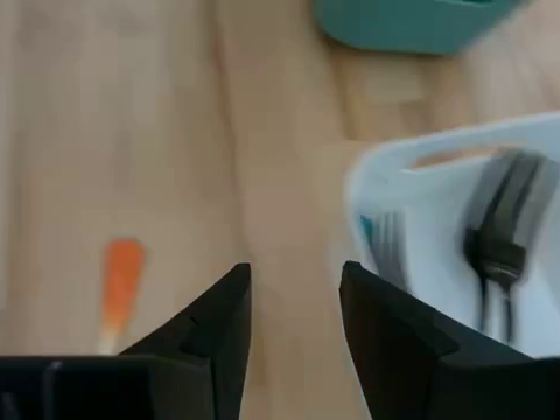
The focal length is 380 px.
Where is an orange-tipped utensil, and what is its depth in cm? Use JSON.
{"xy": [125, 252], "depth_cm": 21.4}
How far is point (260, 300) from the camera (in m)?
0.213
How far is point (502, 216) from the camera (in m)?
0.199
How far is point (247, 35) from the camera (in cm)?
26.7
